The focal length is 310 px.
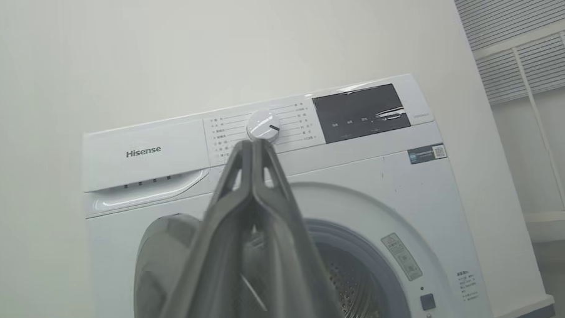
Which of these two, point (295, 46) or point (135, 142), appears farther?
point (295, 46)

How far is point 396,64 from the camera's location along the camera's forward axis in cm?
119.3

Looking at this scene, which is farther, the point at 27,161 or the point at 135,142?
the point at 27,161

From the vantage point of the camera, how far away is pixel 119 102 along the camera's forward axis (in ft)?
3.446

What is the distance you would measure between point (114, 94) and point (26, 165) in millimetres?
379

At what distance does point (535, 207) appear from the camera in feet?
5.835

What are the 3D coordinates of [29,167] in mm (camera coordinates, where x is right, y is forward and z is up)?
(-866, 996, -34)

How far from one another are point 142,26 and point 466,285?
47.98 inches

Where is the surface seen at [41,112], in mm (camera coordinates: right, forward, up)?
(-852, 1015, 160)

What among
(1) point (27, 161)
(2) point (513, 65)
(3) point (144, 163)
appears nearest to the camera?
(3) point (144, 163)

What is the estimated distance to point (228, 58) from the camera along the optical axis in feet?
3.652

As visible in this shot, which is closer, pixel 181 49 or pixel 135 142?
pixel 135 142

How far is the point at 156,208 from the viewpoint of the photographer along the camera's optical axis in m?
0.474

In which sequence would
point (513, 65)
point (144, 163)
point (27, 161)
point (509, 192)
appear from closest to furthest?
point (144, 163) → point (27, 161) → point (509, 192) → point (513, 65)

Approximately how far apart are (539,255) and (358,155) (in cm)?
177.0

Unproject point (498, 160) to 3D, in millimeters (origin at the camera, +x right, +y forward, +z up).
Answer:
(830, 1205, -4)

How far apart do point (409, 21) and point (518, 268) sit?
1.028 metres

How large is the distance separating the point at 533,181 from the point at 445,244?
1.710m

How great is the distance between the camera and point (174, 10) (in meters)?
1.101

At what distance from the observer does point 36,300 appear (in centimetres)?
96.9

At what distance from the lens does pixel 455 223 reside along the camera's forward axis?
1.720 ft

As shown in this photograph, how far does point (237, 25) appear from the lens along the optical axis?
3.698ft

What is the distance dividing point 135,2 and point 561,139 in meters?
2.211
